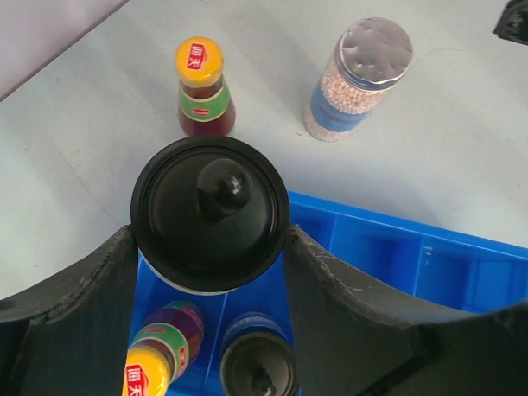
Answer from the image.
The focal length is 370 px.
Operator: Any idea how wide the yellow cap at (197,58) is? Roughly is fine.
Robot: Somewhere near 0.03 m.
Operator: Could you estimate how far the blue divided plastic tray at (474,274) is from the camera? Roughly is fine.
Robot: Somewhere near 0.38 m.
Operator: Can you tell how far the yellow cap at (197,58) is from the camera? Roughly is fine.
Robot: It's 0.25 m away.
